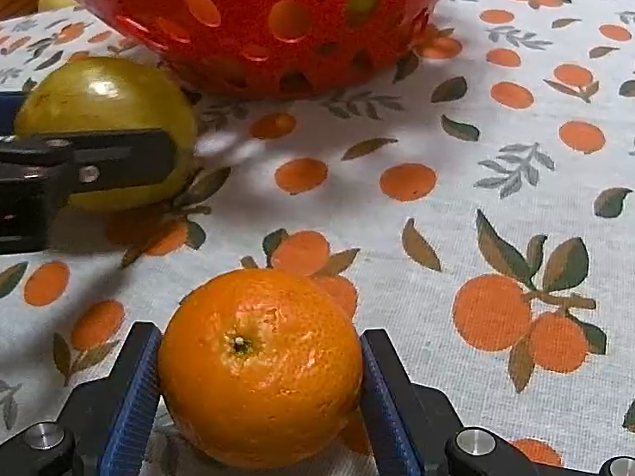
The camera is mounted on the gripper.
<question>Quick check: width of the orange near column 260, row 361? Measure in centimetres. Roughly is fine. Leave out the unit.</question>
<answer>4</answer>
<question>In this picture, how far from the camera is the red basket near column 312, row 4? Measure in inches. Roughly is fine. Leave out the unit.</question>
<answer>7</answer>
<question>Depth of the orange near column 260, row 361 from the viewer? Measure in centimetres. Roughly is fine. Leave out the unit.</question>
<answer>10</answer>
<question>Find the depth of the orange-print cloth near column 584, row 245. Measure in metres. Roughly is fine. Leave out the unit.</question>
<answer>0.15</answer>
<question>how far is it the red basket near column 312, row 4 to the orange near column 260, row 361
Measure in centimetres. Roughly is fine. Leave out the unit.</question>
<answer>13</answer>
